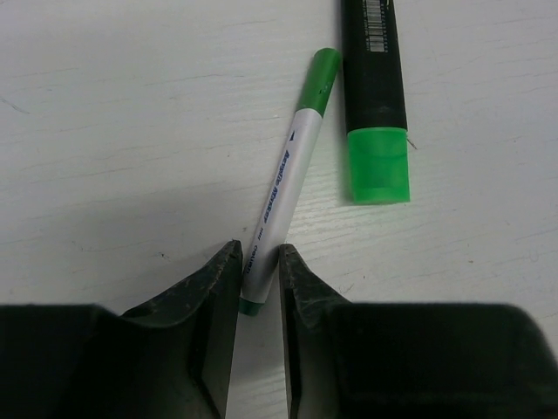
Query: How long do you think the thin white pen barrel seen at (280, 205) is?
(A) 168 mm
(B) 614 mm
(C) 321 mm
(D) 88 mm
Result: D
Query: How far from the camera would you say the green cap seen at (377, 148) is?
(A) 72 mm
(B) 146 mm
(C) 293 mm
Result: B
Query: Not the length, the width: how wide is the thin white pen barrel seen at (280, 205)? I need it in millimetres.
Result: 13 mm
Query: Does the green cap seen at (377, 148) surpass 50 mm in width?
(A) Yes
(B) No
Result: B
